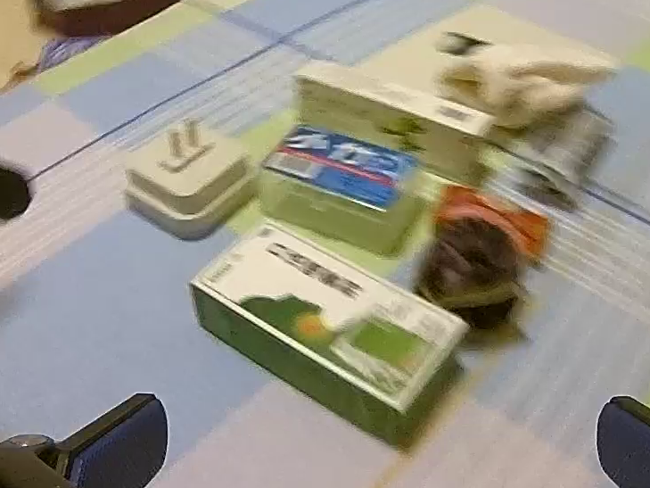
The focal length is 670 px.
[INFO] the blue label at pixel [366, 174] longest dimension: 3.1 in
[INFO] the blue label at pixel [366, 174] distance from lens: 14.8 in
